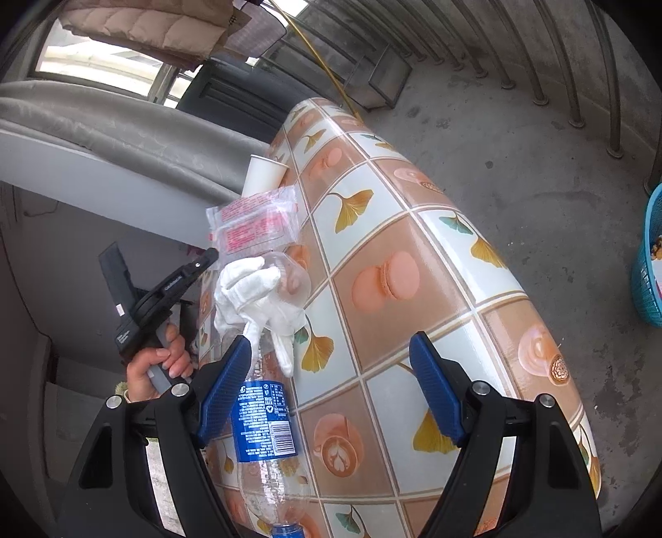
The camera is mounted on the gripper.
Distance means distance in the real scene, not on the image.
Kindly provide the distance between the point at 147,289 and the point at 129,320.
234.3 cm

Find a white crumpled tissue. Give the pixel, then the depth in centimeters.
256,298, 20.7 cm

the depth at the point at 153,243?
168.3 cm

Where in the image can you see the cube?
There isn't a cube in this view.

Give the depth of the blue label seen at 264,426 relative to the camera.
18.4 cm

